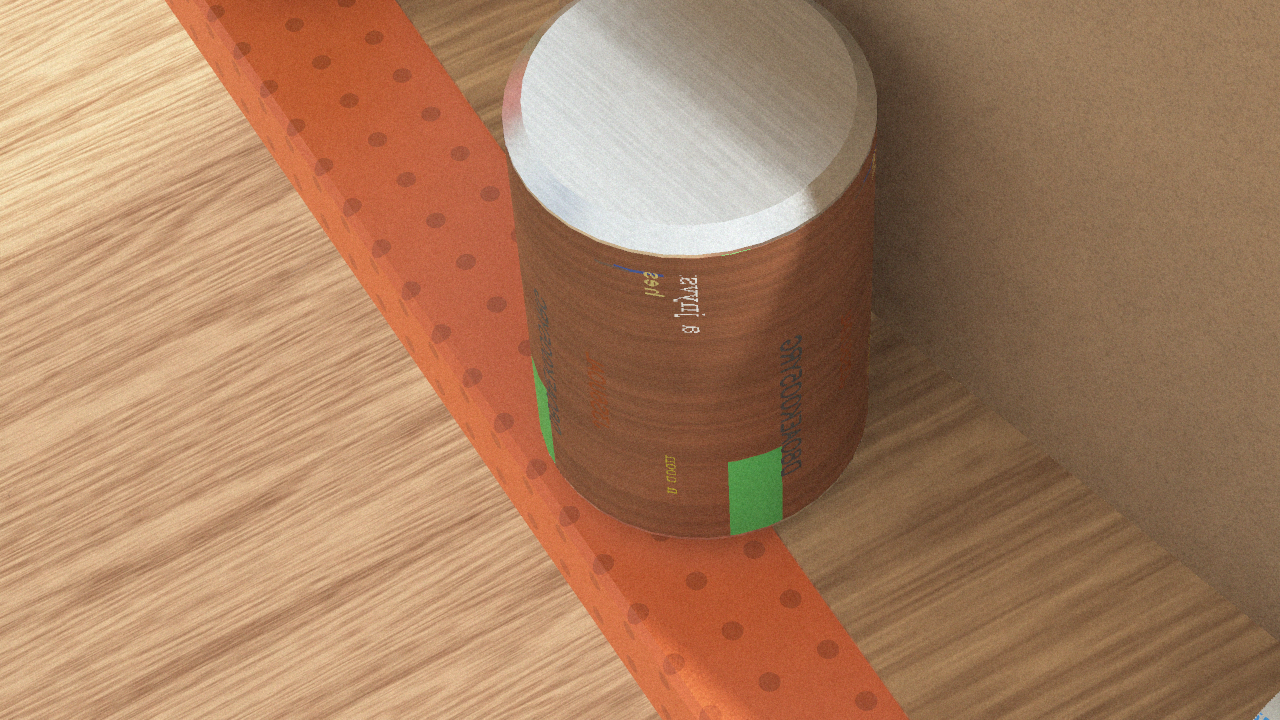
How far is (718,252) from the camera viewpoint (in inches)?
22.30

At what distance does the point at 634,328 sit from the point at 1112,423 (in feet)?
0.367

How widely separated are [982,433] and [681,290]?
11.8 centimetres

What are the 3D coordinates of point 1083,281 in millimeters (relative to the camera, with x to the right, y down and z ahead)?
(90, -16, 607)

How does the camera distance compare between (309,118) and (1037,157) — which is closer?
(1037,157)

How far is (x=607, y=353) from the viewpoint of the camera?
600 millimetres

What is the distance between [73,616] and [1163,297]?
1.156 metres

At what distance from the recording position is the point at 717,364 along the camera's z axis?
59.6 cm

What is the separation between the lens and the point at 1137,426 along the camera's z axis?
0.625m

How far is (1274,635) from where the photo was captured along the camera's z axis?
24.93 inches

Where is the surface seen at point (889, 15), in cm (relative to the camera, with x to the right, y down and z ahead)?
(5.0, -7.0, 60.3)

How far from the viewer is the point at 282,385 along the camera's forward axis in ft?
5.705

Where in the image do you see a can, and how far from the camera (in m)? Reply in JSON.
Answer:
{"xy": [696, 254], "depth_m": 0.566}

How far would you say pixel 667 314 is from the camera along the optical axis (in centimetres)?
58.2

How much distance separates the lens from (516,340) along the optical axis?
2.262ft

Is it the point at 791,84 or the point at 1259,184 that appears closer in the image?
the point at 1259,184

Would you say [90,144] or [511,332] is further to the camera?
[90,144]

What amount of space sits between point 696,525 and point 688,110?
105mm
